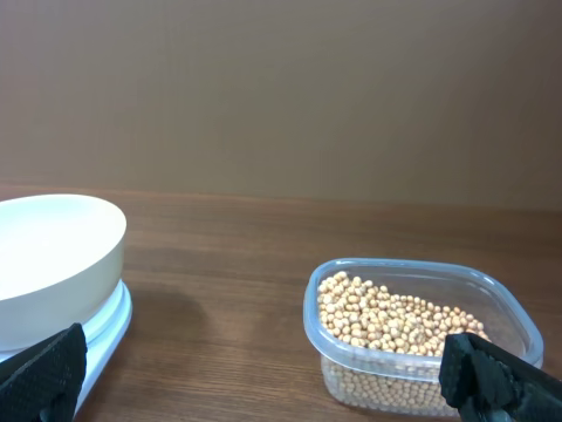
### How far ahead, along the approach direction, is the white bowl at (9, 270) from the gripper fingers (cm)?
22.6 cm.

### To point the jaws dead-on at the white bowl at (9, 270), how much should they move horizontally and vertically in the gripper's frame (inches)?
9.7 in to the left, 5.0 in down.

